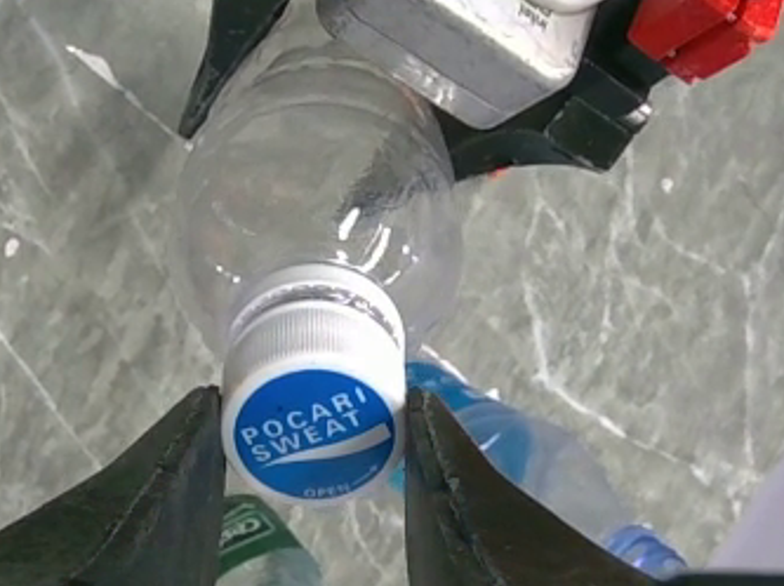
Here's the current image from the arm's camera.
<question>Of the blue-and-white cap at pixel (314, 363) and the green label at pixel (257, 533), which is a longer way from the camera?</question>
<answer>the green label</answer>
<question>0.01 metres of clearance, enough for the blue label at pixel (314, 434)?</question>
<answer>no</answer>
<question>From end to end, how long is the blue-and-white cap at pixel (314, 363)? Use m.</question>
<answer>0.037 metres</answer>
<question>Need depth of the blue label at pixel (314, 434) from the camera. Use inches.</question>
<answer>5.4 inches</answer>
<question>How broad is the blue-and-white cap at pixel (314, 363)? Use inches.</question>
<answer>1.0 inches</answer>
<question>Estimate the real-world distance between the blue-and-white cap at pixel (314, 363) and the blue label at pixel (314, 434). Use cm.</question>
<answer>1.2 centimetres</answer>
